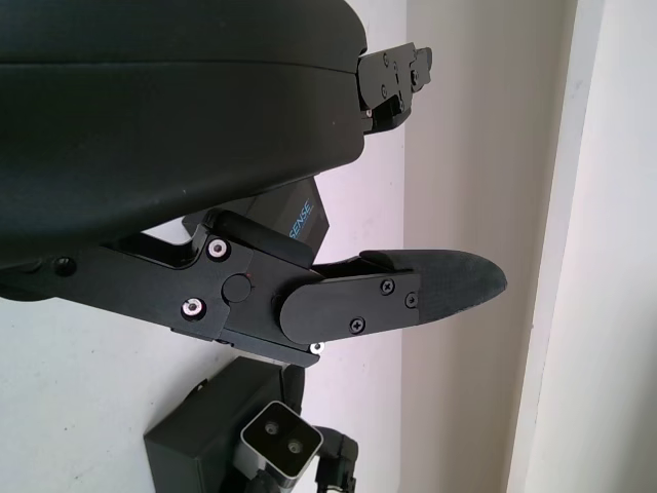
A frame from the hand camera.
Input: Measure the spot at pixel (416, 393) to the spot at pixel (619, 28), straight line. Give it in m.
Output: 0.579 m.
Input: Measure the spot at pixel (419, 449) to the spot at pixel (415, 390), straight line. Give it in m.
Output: 0.125 m.
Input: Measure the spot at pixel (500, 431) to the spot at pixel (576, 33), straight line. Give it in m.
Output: 0.565 m.
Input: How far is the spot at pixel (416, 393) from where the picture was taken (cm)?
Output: 69.0 cm.
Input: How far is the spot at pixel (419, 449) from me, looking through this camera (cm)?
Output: 72.4 cm.
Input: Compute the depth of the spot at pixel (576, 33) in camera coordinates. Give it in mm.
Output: 420 mm.
